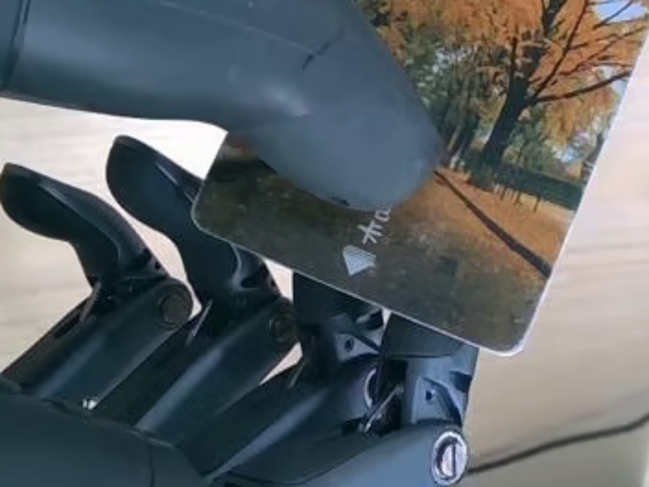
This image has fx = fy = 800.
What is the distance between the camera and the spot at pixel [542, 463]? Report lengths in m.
It's about 0.431 m away.
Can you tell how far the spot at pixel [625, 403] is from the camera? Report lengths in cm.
It's 42.6 cm away.
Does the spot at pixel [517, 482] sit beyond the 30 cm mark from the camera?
yes
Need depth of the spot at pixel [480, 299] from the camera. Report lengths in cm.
Looks like 12.6 cm.
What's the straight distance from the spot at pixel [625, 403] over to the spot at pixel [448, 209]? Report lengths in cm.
approx 34.6 cm
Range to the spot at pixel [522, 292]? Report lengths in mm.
Approximately 125 mm.
